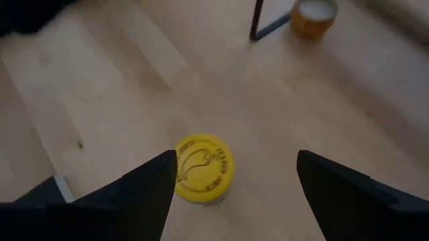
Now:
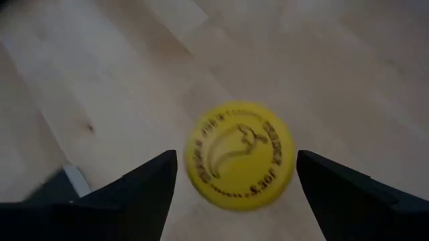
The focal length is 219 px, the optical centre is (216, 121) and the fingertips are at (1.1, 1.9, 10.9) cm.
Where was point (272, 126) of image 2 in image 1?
[222, 150]
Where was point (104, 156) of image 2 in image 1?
[91, 169]
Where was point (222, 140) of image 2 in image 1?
[191, 157]
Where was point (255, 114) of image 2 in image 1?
[212, 143]
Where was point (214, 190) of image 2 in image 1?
[183, 187]
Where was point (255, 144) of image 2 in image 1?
[211, 161]
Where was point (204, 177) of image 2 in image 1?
[178, 178]
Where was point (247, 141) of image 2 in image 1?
[206, 159]
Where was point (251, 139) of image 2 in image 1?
[208, 158]
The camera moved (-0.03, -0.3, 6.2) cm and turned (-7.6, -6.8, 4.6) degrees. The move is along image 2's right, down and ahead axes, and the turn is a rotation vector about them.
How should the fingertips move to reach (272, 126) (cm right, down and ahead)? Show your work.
Match in image 1: (222, 150)
Lens distortion: small
Corrected for the turn = (222, 150) rotated by (7.6, 6.8, -4.6) degrees = (249, 119)
Parallax in x = 249 - 272 = -23 px
Pixels from centre = 249 - 216 = 33 px
Depth = (focal length · move right - pixels from centre · move ahead) / parallax = (219 · (-0.03) - 33 · 6.2) / (-23) = (-6.57 - 204.6) / (-23) = -211.17 / (-23) = 9.2 cm
Right of the camera = (x - centre x) · depth / focal length = (272 - 216) · 9.2 / 219 = 2.4 cm
Down from the camera = (y - centre y) · depth / focal length = (126 - 121) · 9.2 / 219 = 0.2 cm
Offset = (right, down, depth) - fingertips = (2.4, 0.2, 9.2) - (1.1, 1.9, 10.9) = (1.3, -1.7, -1.7) cm
Between the fingers? no
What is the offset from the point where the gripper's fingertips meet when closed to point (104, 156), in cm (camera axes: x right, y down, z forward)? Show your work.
Match in image 1: (91, 169)
Lens distortion: small
Corrected for the turn = (91, 169) rotated by (7.6, 6.8, -4.6) degrees = (128, 145)
Parallax in x = 128 - 104 = 24 px
Pixels from centre = 128 - 216 = -88 px
Depth = (focal length · move right - pixels from centre · move ahead) / parallax = (219 · (-0.03) - (-88) · 6.2) / 24 = (-6.57 - (-545.6)) / 24 = 539.03 / 24 = 22.5 cm
Right of the camera = (x - centre x) · depth / focal length = (104 - 216) · 22.5 / 219 = -11.5 cm
Down from the camera = (y - centre y) · depth / focal length = (156 - 121) · 22.5 / 219 = 3.6 cm
Offset = (right, down, depth) - fingertips = (-11.5, 3.6, 22.5) - (1.1, 1.9, 10.9) = (-12.6, 1.7, 11.6) cm
Between the fingers? no
